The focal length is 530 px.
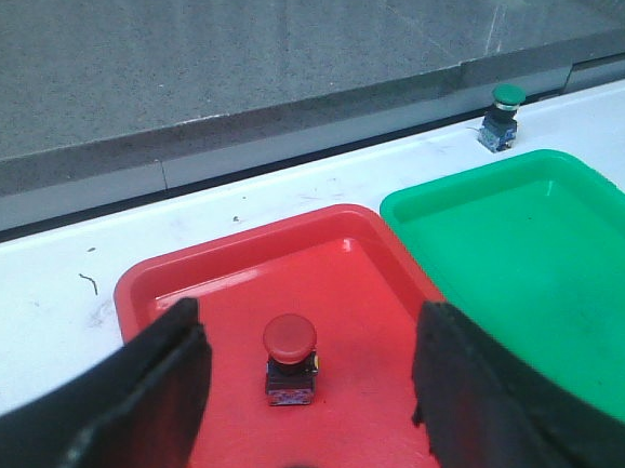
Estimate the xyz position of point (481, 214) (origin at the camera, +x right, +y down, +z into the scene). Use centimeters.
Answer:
(18.8, -2.2, 58.7)

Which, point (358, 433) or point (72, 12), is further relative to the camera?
point (72, 12)

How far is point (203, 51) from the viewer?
650 mm

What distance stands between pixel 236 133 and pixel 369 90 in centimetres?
16.3

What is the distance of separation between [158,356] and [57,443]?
2.5 cm

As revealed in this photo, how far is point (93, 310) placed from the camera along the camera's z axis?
1.600 feet

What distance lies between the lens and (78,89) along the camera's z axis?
578 millimetres

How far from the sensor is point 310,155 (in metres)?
0.65

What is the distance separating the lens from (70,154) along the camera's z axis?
20.07 inches

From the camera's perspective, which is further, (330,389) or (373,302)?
(373,302)

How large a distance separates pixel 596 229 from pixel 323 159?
0.32m

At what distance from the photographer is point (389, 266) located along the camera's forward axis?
507mm

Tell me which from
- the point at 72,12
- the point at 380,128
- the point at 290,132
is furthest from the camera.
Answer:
the point at 72,12

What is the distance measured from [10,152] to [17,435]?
50.2 centimetres

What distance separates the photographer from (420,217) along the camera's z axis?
57.8 centimetres

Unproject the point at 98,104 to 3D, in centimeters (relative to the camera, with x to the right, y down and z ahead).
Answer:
(-22.4, -13.6, 55.8)

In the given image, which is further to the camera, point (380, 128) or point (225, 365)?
point (380, 128)

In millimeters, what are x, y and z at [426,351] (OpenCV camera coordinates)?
(24, 24, 111)

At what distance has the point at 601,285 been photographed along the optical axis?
515 mm

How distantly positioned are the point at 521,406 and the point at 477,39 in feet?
2.30

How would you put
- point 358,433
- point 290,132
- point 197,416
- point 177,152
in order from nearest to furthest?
point 197,416 < point 358,433 < point 177,152 < point 290,132

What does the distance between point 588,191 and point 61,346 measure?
0.56 meters

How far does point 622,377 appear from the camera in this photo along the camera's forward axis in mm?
444
